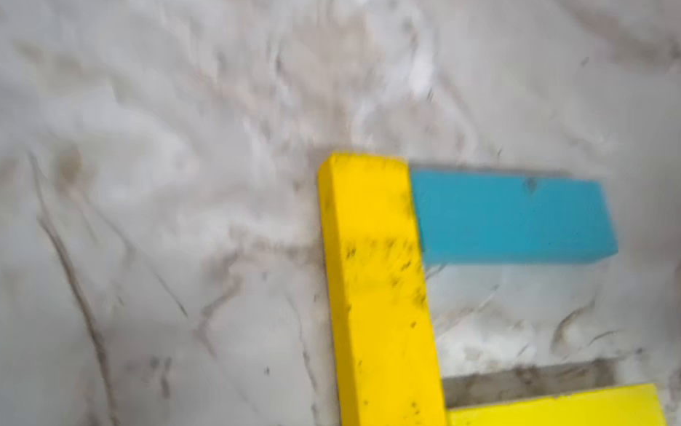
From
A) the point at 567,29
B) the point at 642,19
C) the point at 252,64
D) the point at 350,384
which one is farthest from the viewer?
the point at 642,19

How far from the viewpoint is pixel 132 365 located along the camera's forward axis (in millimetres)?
134

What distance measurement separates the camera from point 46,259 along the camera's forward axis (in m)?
0.135

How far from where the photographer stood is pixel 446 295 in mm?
186

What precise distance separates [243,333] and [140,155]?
65mm

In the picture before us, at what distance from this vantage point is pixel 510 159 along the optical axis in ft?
0.735

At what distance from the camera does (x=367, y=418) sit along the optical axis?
0.142m

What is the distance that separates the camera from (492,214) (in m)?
0.189

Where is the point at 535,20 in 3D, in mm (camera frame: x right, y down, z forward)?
(95, -88, 266)

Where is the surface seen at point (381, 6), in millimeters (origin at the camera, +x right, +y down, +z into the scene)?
(16, -83, 227)

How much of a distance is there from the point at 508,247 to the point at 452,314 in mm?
30

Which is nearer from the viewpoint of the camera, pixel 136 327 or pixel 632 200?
pixel 136 327

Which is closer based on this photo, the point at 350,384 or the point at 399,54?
the point at 350,384

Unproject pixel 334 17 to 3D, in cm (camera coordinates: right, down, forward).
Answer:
(-0.4, -7.5, 21.4)

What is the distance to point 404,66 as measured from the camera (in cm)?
22.0

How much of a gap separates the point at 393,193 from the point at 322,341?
5.4cm

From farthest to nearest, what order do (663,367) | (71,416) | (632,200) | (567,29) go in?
(567,29)
(632,200)
(663,367)
(71,416)

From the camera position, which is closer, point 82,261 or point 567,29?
point 82,261

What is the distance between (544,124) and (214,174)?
15.6 centimetres

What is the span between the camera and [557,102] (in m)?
0.249

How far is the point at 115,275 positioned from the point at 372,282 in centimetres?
8.0

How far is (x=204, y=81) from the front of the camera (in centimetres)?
17.8

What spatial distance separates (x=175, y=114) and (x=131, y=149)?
20 millimetres
